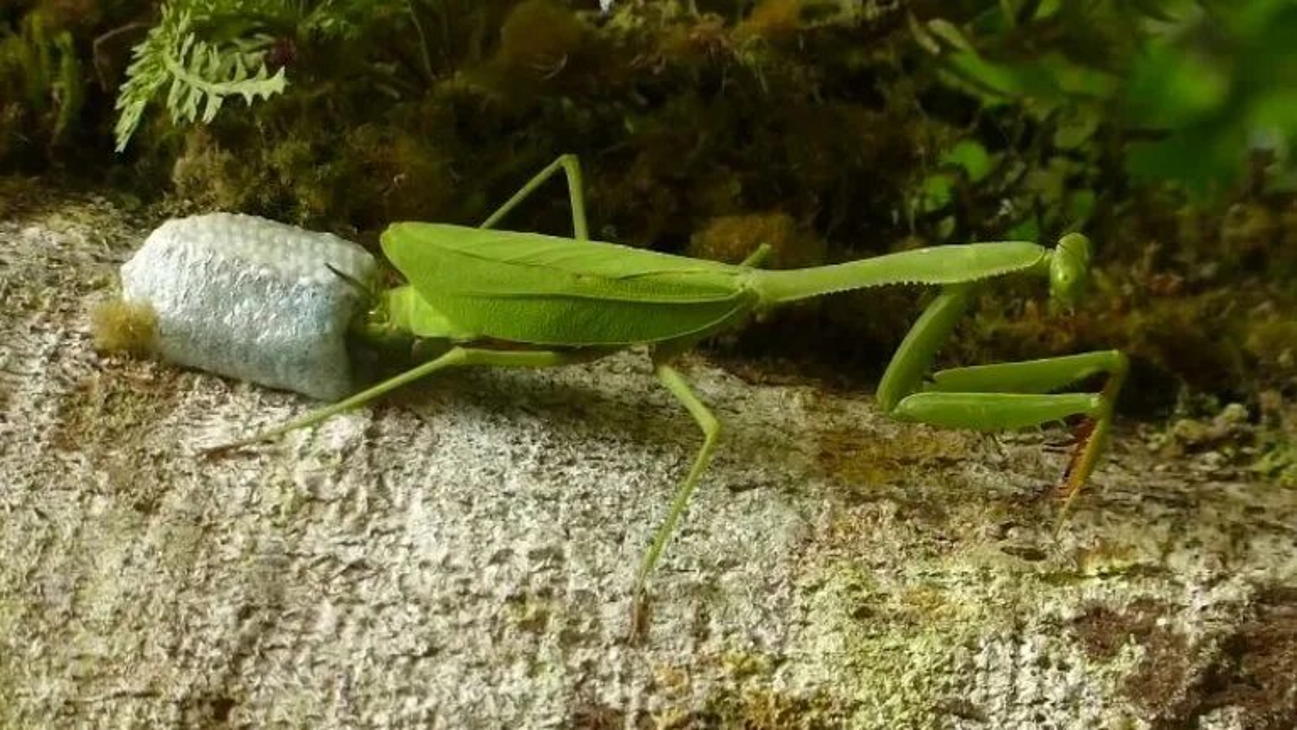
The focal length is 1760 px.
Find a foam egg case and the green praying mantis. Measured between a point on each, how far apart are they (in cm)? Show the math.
Foam egg case: at (253, 300), depth ≈ 21.0 cm
Green praying mantis: at (699, 304), depth ≈ 21.0 cm
Offset across the image ≈ 5.3 cm
Depth offset = 21.0 - 21.0 = 0.0 cm
Total distance = sqrt(offset across the image^2 + depth offset^2) = sqrt(5.3^2 + 0.0^2) = 5.3 cm
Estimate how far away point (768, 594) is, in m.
0.195
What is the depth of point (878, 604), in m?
0.195
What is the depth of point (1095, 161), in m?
0.263
